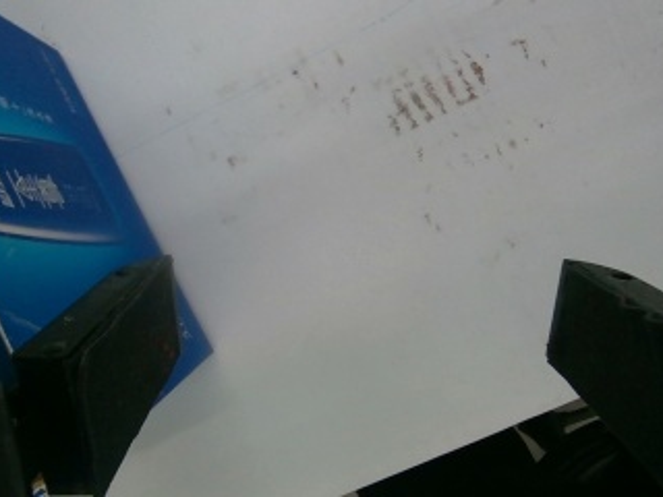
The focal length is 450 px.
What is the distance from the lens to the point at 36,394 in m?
0.060

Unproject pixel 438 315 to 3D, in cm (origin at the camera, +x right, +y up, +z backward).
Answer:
(7.6, -4.8, -32.3)

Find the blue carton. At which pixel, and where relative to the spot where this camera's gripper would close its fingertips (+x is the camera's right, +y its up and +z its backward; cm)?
(34, 197), offset (-15.0, 3.2, -9.8)

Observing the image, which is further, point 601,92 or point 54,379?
point 601,92

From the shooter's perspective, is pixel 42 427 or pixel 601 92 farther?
pixel 601 92

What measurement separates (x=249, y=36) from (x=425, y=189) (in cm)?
16.3

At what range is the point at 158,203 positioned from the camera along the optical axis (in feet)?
1.057

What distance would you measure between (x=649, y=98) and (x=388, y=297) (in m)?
0.221

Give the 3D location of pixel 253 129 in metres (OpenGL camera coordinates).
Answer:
(-0.055, 0.084, -0.316)

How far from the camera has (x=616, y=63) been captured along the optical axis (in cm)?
30.6

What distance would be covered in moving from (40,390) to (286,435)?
299mm

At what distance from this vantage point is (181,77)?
0.315 m

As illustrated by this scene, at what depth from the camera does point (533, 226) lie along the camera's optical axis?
31.6 centimetres

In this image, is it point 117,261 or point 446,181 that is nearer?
point 117,261

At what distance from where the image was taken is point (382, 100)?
1.025ft

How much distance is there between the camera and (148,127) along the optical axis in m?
0.318

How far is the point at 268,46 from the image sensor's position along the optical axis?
312 mm

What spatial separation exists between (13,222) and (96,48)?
0.184 metres
